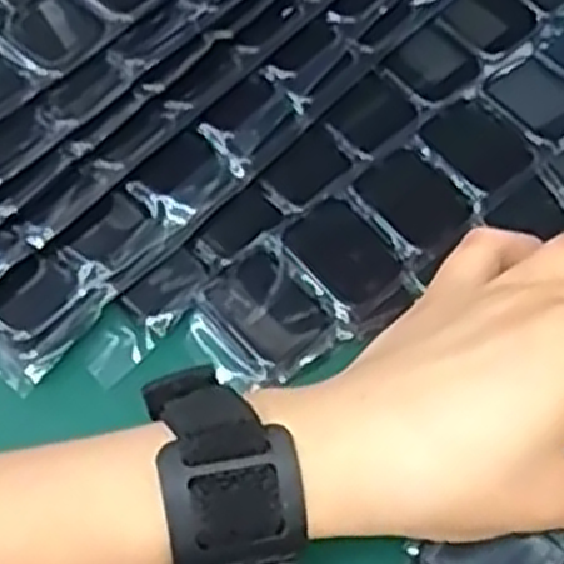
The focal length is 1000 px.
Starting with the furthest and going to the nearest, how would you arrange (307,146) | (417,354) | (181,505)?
1. (307,146)
2. (417,354)
3. (181,505)

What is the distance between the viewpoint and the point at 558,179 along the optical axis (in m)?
0.356

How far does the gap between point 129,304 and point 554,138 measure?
164mm

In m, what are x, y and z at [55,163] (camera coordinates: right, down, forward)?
(-0.074, -0.038, 0.340)

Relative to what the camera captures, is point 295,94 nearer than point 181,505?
No

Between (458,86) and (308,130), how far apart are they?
6.3 centimetres

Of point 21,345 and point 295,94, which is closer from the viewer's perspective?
point 21,345

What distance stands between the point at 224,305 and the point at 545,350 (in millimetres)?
112

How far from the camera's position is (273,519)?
24.4 cm

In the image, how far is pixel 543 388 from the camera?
25.6 centimetres

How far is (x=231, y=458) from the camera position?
24.5cm

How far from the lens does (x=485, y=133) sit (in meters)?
0.365

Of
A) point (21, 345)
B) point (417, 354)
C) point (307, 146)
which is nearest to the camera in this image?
point (417, 354)

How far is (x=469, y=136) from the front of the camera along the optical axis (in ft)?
1.195

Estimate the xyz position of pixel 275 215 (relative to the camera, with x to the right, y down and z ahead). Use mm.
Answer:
(-2, -22, 346)

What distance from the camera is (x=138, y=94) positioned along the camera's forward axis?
35.2 centimetres

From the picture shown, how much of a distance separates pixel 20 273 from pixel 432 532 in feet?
0.503

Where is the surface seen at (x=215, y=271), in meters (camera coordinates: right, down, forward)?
(-0.022, -0.003, 0.336)

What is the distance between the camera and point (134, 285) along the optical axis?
1.084 ft

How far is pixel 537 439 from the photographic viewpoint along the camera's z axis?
0.257m

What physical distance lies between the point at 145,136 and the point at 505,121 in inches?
5.11

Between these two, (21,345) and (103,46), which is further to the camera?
(103,46)

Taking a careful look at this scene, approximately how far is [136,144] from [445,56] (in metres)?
0.123
